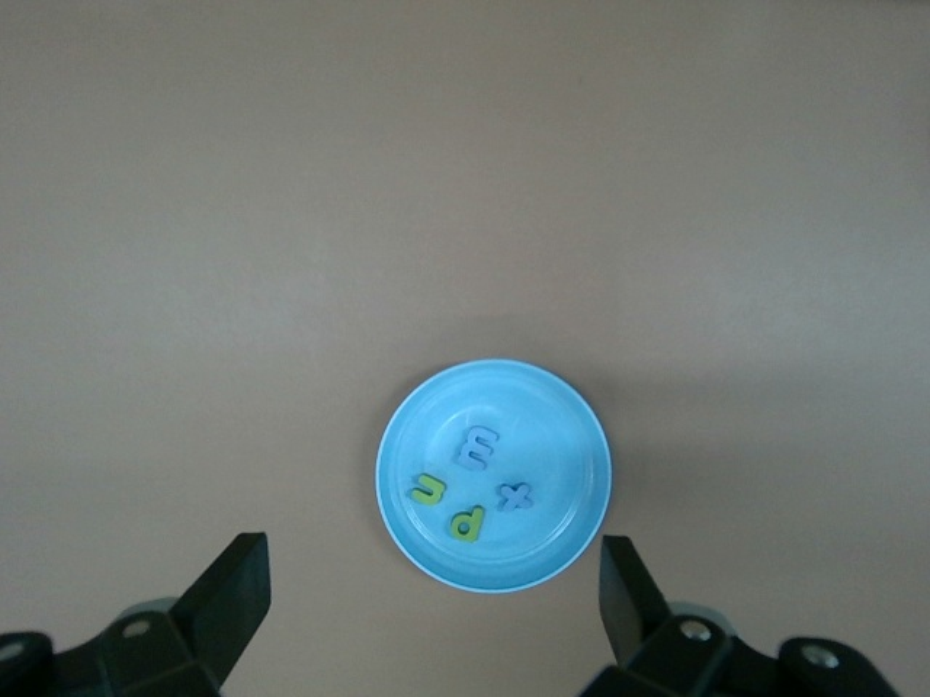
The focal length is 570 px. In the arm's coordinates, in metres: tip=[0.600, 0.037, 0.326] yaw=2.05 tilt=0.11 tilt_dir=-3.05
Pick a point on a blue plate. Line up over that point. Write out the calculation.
Blue plate: pixel (560, 436)
Where the gripper would land: (443, 432)
Gap right in the image ≈ 0.102 m
Gap up in the image ≈ -0.006 m
Image right, in the arm's axes = (cos(yaw), sin(yaw)) = (cos(2.05), sin(2.05)) = (-0.461, 0.887)
Image up, in the arm's axes = (-sin(yaw), cos(yaw)) = (-0.887, -0.461)
Move = gap right * image right + gap up * image up = 0.102 * (-0.461, 0.887) + (-0.006) * (-0.887, -0.461) = (-0.042, 0.093) m
Goal = tip + move = (0.600, 0.037) + (-0.042, 0.093) = (0.558, 0.130) m
Distance to move = sqrt((-0.042)^2 + 0.093^2) = 0.102 m
Lined up to begin with (within 0.02 m)? 0.102 >= 0.02, so no
